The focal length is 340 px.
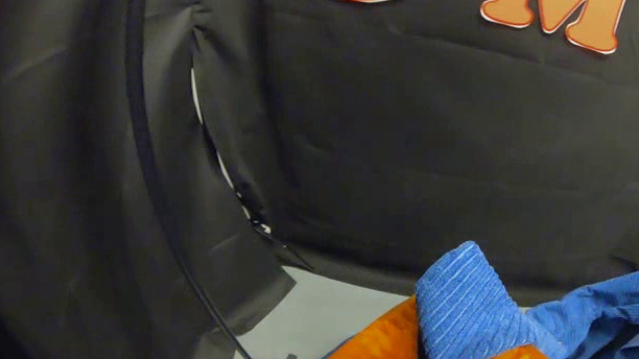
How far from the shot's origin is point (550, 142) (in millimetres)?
646

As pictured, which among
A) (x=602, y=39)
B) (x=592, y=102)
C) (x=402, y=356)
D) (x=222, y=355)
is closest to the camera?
(x=402, y=356)

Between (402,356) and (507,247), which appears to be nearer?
(402,356)

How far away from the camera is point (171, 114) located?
70.5 centimetres

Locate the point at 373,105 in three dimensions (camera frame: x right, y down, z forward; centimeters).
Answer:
(12.0, -19.2, 74.3)

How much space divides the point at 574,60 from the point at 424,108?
0.369 meters

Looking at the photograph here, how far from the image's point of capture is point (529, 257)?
0.891m

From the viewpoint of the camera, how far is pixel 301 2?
638 millimetres

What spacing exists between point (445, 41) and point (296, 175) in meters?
0.570

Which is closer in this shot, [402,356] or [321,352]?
[402,356]

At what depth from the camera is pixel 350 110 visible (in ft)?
2.525

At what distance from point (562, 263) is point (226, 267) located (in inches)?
42.52

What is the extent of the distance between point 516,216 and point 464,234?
16.7 centimetres

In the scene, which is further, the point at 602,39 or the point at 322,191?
the point at 322,191

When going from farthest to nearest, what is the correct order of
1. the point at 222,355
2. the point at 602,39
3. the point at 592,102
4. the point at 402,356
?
the point at 222,355
the point at 592,102
the point at 602,39
the point at 402,356

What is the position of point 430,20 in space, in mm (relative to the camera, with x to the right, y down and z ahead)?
(204, -365, 573)

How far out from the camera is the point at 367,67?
2.257 feet

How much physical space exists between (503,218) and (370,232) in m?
0.402

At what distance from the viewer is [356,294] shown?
3.672 feet

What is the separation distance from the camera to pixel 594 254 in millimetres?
814

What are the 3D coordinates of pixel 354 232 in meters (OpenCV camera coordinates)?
(0.102, 0.185, 1.025)

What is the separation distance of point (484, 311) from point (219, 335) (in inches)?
40.73

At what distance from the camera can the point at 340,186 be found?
0.925 metres
